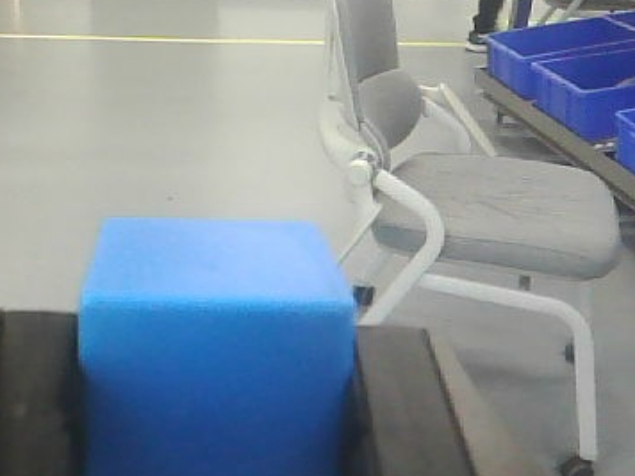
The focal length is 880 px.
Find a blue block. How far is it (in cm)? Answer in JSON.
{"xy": [218, 321], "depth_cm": 9.8}
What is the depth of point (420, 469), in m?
0.09
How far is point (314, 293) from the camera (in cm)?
9.9
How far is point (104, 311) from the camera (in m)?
0.10
